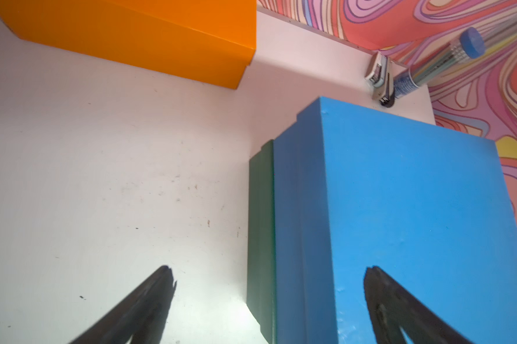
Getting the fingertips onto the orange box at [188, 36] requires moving 11.2cm to the left, 11.8cm up and 27.4cm forward.
